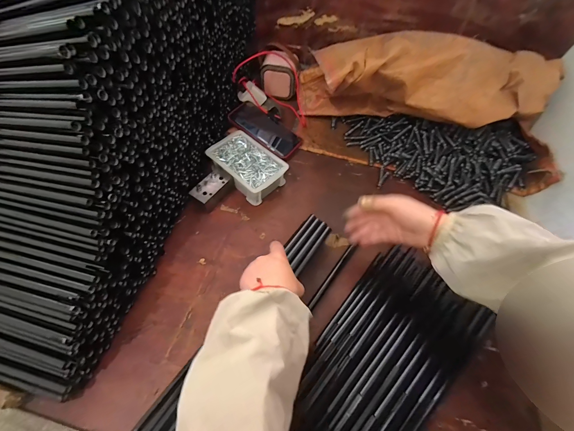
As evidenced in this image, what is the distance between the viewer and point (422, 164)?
1.881 feet

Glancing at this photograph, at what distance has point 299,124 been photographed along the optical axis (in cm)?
65.2

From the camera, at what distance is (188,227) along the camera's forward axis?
0.494m

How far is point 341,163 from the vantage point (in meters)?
0.609

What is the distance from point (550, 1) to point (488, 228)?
500mm

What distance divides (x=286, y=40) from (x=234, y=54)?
0.154 metres

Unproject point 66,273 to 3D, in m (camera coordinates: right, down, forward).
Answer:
(-0.276, 0.072, 0.334)

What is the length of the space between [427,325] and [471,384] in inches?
3.70

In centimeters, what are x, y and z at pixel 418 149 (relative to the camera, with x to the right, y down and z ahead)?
(28.5, -14.3, 58.1)

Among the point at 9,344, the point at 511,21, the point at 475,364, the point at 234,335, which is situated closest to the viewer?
the point at 234,335

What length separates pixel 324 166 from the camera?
1.973 ft

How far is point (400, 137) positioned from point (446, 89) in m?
0.130

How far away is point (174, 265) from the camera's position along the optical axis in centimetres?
45.3

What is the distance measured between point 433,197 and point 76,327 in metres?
0.628

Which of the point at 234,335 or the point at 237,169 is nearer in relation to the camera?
the point at 234,335

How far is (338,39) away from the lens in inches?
24.05

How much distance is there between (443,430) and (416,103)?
1.718 feet

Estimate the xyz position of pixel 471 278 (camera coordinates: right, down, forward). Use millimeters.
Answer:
(214, 74, 311)

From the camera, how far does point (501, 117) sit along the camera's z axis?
479mm

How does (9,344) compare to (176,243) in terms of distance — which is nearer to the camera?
(9,344)

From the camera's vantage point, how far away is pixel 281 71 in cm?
64.1

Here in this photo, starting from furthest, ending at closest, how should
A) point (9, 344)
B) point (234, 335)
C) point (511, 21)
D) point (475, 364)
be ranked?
point (511, 21)
point (475, 364)
point (9, 344)
point (234, 335)

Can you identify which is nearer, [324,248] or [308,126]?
[324,248]
